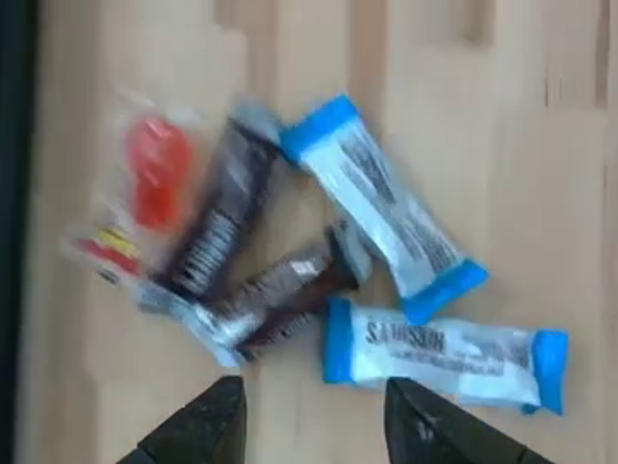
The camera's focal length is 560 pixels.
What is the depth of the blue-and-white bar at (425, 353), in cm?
20.9
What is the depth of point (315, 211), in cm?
22.2
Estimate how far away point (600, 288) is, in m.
0.22
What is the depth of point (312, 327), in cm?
22.0
